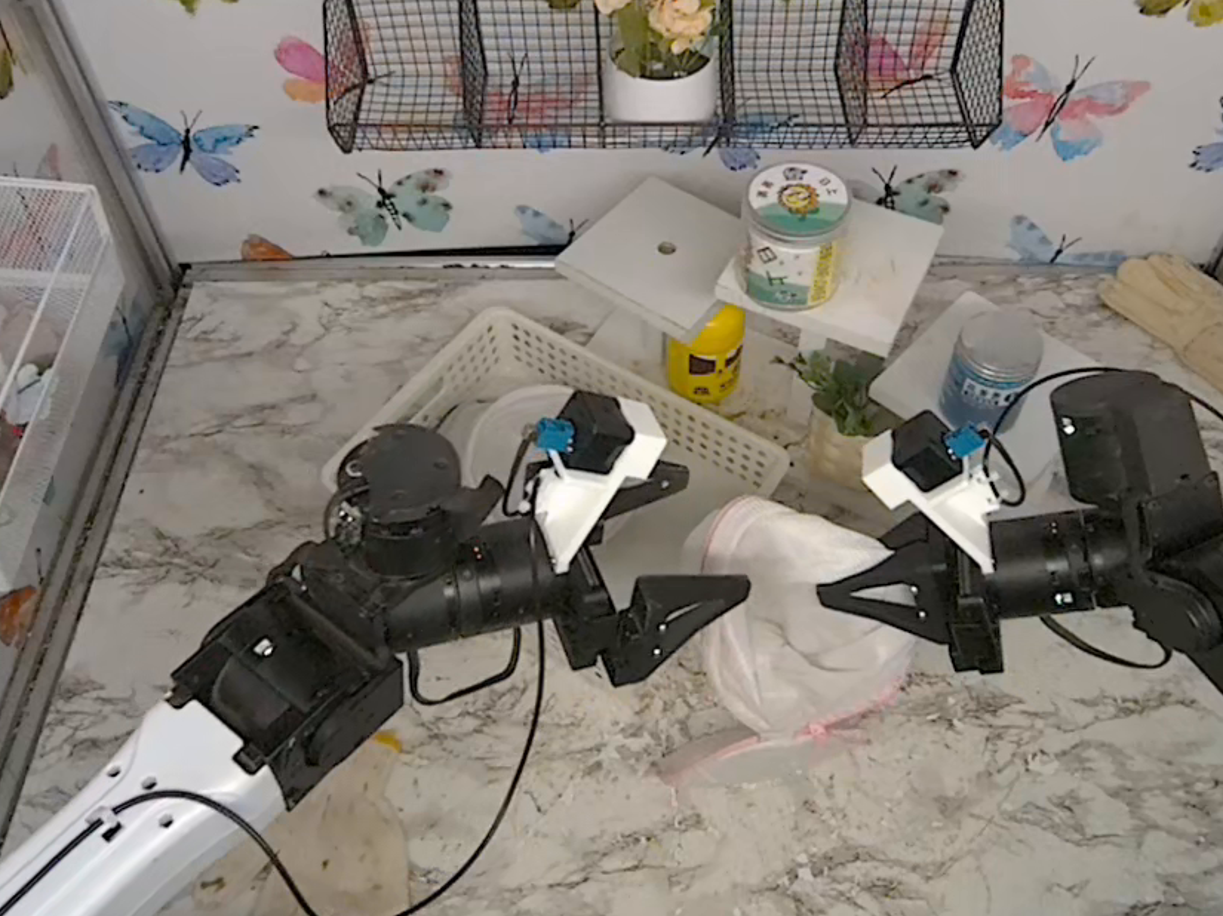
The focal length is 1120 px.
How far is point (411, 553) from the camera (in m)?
0.52
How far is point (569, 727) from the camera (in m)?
0.91
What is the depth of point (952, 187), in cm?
120.9
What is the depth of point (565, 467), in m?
0.55
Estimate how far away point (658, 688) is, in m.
0.93
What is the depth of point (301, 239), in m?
1.26
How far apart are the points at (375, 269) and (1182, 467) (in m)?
0.93
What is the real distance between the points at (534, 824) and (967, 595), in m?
0.43
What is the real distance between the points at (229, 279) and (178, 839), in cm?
89.7
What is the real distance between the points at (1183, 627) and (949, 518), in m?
0.13
